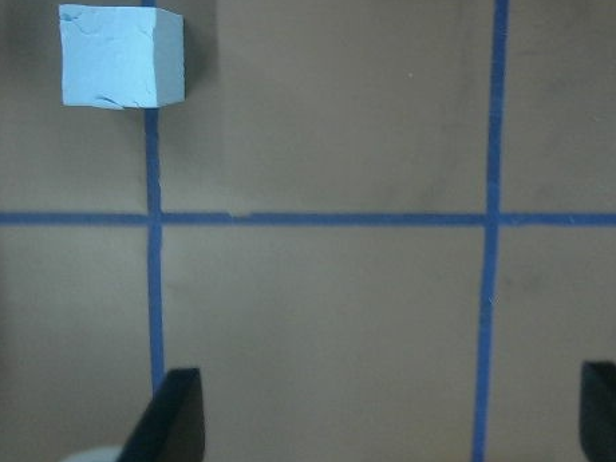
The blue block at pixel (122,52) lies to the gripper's left.
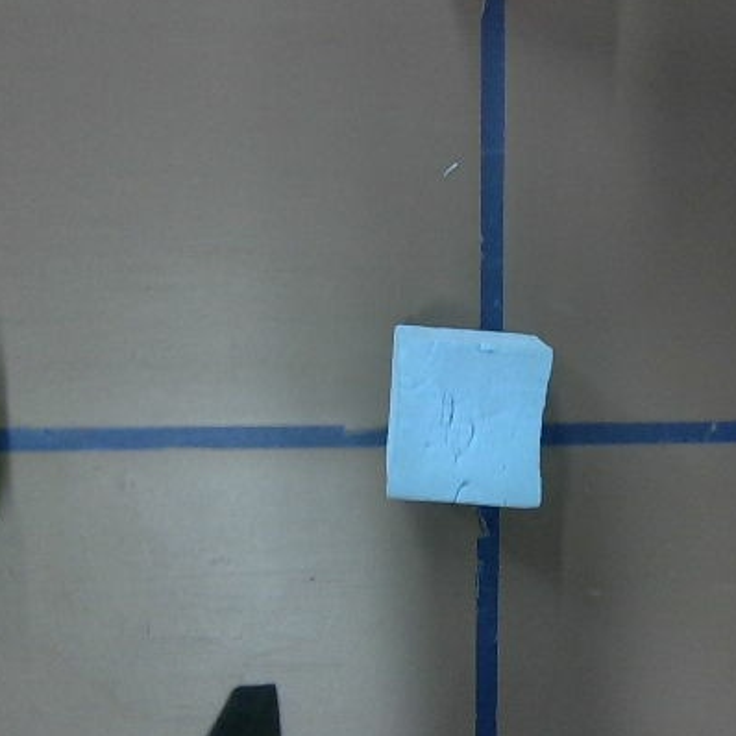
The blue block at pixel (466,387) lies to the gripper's left.
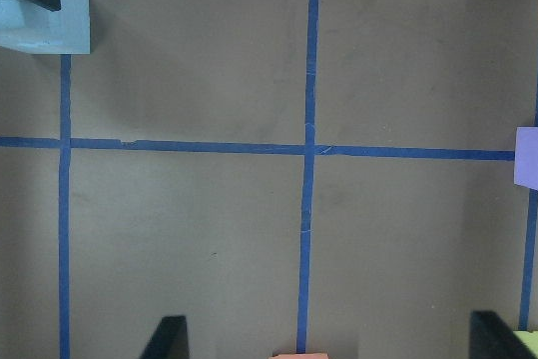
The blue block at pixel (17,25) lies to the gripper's left.
